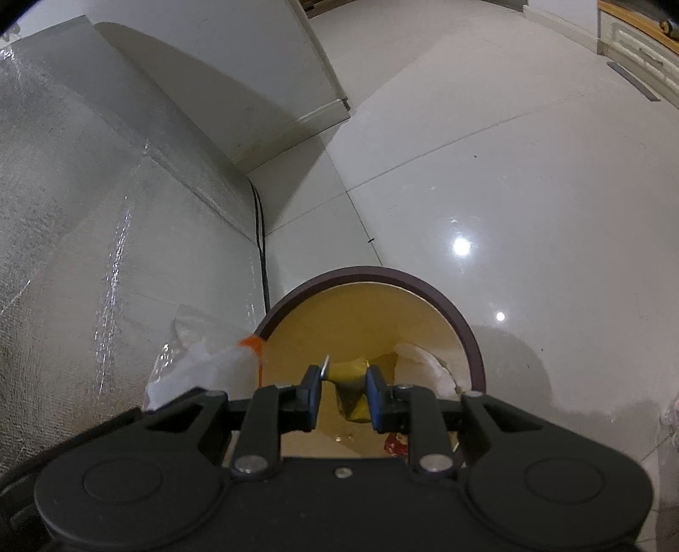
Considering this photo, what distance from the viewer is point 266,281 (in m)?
0.691

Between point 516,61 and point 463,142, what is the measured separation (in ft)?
1.717

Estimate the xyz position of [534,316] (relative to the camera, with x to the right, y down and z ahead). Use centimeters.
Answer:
(32.1, 3.7, 47.3)

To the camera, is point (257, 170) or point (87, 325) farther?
point (257, 170)

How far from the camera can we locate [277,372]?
36.1 centimetres

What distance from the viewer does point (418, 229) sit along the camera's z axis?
0.621 meters

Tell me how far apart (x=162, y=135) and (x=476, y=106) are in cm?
78.6

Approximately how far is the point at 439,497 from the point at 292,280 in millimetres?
653

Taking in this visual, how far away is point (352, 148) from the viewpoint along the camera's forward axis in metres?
0.795

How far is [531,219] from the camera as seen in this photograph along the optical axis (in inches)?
21.15

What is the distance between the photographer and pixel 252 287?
2.027 ft

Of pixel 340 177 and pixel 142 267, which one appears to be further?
pixel 340 177

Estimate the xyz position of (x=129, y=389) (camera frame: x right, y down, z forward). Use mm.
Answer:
(-230, 99, 265)

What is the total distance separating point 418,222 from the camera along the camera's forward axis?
62.9 centimetres

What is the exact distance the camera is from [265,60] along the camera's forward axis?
2.107 feet

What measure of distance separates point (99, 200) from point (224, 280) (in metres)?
0.271

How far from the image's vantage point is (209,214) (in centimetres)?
57.0

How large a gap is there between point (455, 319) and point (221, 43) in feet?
2.709

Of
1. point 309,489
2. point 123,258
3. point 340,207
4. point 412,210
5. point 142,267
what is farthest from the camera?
point 340,207

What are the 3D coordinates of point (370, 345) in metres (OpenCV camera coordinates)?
(0.035, 0.074, 0.463)

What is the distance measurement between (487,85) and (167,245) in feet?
3.106

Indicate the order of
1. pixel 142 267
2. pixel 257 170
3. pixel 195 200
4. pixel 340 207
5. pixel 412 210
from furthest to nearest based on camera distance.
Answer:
pixel 257 170
pixel 340 207
pixel 412 210
pixel 195 200
pixel 142 267

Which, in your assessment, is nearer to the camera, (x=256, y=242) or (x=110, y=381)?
(x=110, y=381)
